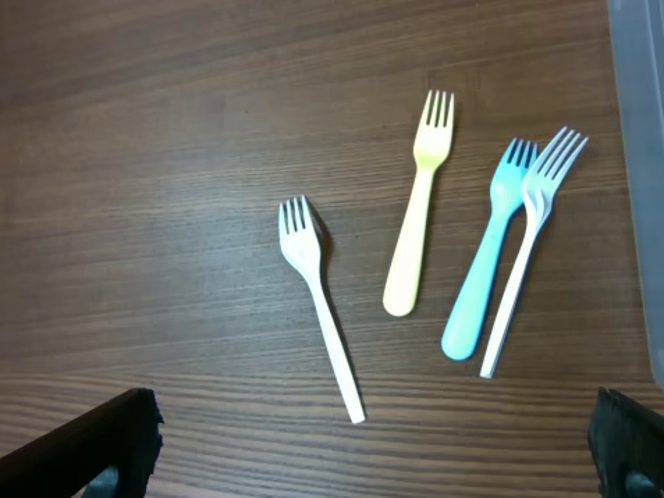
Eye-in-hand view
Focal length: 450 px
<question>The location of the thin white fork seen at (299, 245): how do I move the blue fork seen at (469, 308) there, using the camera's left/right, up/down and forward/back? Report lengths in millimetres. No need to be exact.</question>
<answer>117 left; 42 up; 19 forward</answer>
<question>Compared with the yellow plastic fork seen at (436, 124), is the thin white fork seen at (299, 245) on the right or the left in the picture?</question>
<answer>left</answer>
